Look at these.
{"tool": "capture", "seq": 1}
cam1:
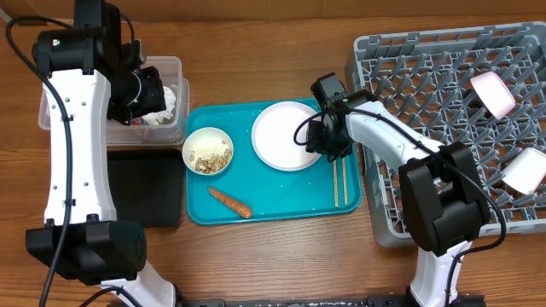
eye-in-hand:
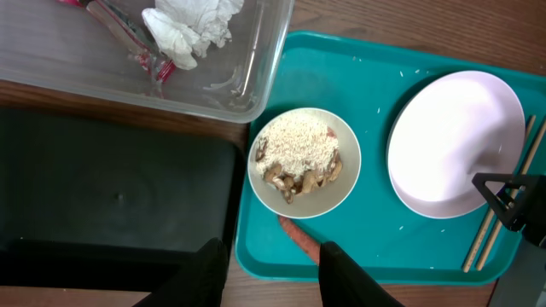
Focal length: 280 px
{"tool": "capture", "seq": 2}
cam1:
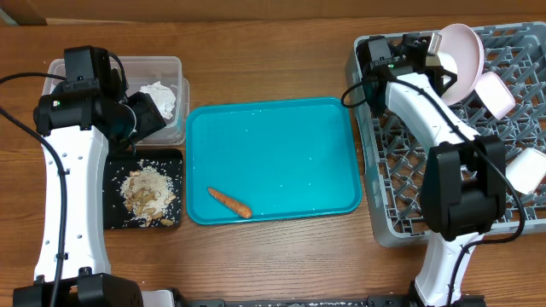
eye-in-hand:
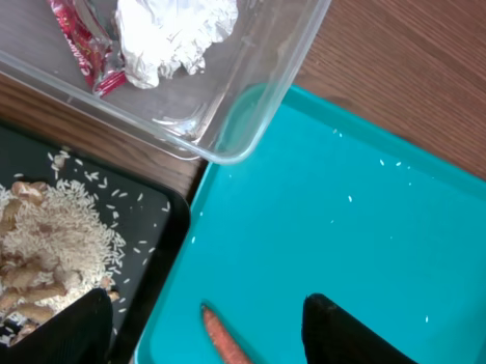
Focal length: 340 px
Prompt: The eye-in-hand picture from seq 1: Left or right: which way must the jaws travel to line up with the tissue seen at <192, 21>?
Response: left

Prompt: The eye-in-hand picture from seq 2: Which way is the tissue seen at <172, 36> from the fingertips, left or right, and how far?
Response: 26 millimeters left

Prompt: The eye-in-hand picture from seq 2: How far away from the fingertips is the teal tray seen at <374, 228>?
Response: 299 millimeters

